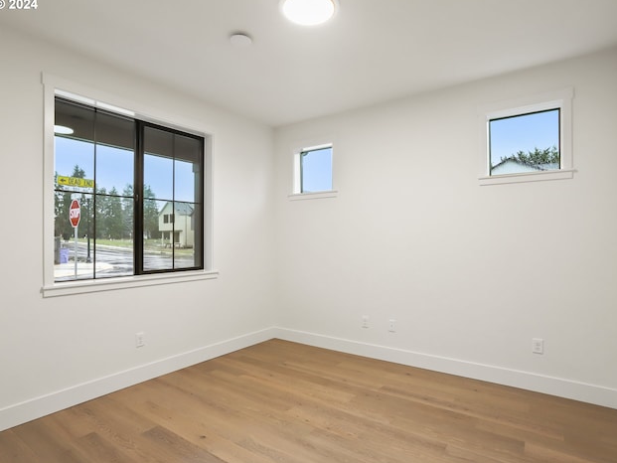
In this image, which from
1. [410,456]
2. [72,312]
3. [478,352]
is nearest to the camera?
[410,456]

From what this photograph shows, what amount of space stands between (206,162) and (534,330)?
3.61 metres

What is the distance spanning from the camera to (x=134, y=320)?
10.9ft

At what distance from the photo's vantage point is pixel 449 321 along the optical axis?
3594 mm

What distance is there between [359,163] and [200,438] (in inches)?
120

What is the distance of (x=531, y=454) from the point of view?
7.26 feet

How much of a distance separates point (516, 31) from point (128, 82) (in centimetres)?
315

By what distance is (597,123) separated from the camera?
116 inches

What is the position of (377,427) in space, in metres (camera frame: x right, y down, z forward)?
(0.47, 1.36, 2.54)

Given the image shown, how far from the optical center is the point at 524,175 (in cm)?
320

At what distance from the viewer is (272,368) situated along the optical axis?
3721 mm

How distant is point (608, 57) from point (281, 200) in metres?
3.49

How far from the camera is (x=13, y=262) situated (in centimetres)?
260

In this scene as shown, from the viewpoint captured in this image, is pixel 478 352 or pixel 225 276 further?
pixel 225 276

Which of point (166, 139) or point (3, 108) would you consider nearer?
point (3, 108)

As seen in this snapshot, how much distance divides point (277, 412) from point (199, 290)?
1659mm

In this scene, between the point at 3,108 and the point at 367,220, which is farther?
the point at 367,220

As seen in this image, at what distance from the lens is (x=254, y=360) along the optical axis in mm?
3960

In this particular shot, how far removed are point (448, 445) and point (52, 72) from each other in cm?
382

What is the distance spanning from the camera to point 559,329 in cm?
306

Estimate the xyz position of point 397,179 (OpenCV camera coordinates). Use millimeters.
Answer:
(950, -552, 3926)

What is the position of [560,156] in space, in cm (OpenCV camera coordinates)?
(212, -63, 311)

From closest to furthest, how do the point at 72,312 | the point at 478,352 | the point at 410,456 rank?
the point at 410,456 < the point at 72,312 < the point at 478,352
